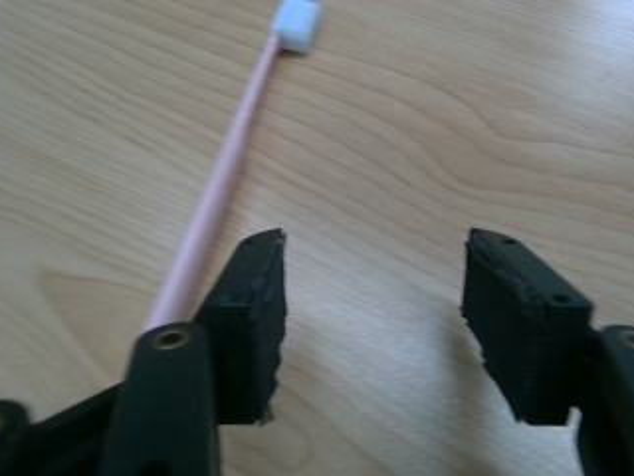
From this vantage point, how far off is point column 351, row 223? 139 mm
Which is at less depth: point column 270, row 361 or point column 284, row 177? point column 270, row 361
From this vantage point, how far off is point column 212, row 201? 150 mm
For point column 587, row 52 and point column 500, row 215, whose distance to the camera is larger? point column 587, row 52
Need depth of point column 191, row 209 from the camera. 150 mm
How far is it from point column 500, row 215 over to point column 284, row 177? 73 mm
